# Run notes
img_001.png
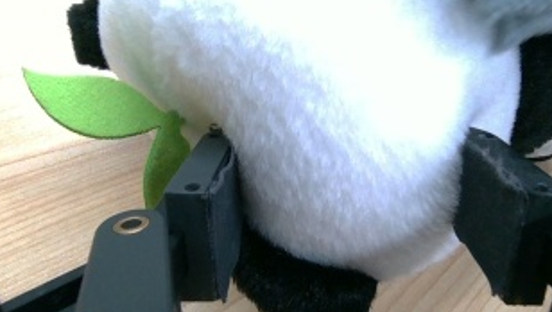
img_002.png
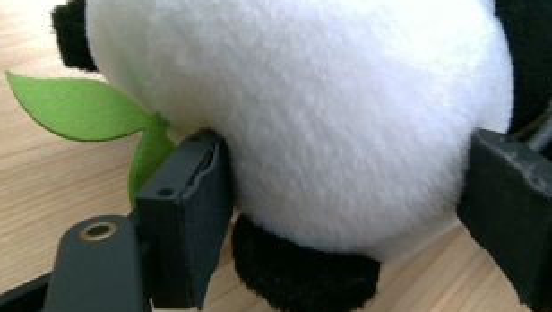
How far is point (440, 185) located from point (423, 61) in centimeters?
3.1

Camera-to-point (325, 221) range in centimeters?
8.9

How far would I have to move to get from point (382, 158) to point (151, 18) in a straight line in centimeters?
7.1

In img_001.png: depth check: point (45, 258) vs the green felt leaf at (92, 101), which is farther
point (45, 258)

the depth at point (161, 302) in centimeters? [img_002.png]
7.6

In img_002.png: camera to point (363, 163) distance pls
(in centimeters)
8.3

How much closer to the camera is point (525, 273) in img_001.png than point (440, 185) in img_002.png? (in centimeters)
2.6

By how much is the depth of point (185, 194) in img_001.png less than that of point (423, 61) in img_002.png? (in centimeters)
2.3

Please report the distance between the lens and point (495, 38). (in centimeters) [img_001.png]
9.4

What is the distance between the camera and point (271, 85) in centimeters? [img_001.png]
7.9

